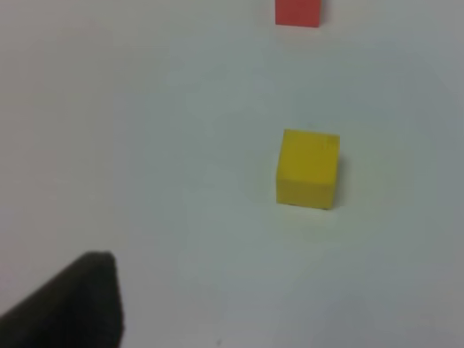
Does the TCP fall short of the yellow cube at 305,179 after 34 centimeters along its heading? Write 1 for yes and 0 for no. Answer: 0
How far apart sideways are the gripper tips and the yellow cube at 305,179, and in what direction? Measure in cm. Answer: 1.3 right
